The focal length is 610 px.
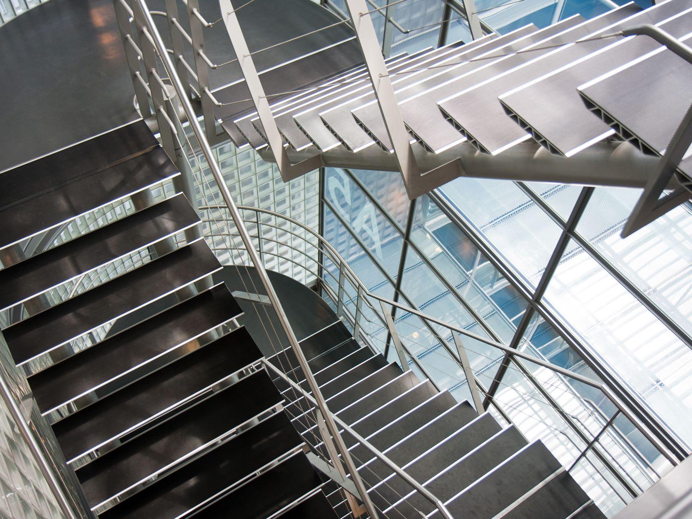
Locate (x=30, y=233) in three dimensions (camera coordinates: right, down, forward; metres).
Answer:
(-1.61, -0.13, 3.09)

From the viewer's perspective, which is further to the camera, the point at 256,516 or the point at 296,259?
the point at 296,259

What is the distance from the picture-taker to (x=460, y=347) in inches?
162

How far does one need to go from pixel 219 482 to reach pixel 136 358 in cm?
74

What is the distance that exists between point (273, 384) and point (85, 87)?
9.29 ft

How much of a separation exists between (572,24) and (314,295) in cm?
408

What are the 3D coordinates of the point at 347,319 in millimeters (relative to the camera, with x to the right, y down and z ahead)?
(16, 631, 6396)

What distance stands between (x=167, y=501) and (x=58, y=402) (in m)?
0.71

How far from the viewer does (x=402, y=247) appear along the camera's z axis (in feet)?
20.2

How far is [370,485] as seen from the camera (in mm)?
3894

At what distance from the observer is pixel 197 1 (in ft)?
11.2

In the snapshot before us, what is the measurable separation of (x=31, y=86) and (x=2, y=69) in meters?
0.41

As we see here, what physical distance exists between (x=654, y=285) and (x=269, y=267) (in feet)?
15.9

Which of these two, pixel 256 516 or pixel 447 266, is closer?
pixel 256 516

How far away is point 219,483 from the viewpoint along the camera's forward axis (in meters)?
2.99

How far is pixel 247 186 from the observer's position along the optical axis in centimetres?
665

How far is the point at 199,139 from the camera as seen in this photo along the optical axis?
2.44m

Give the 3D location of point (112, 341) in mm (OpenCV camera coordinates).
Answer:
(-1205, 424, 3126)

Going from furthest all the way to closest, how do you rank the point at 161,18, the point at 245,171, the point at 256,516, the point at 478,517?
the point at 245,171 → the point at 161,18 → the point at 478,517 → the point at 256,516

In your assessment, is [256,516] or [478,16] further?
[478,16]

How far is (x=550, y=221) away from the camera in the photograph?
4.32m

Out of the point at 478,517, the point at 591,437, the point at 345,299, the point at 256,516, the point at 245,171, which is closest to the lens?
the point at 256,516

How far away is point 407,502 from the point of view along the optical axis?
11.3 feet
